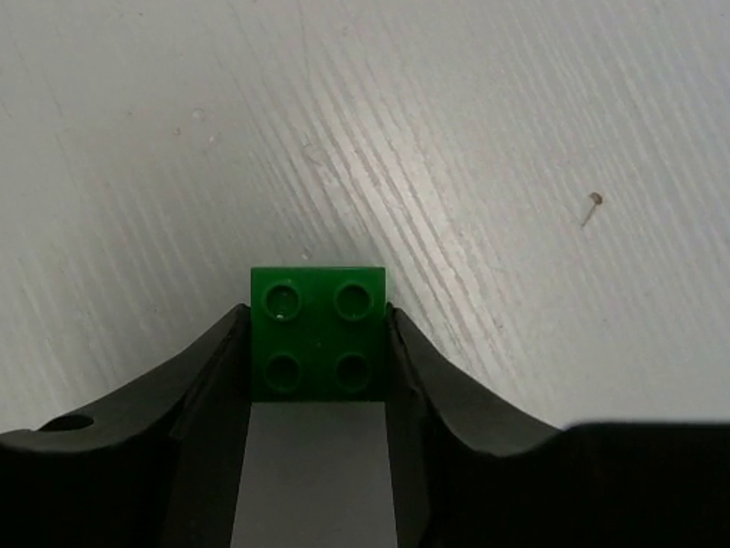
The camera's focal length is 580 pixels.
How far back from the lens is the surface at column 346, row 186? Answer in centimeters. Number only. 15.1
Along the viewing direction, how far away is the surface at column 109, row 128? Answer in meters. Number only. 0.149
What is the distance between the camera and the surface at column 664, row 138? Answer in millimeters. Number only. 155
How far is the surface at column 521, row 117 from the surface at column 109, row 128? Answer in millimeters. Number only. 110
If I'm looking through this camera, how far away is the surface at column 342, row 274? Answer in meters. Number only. 0.136
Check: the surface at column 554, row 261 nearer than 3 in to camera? No.
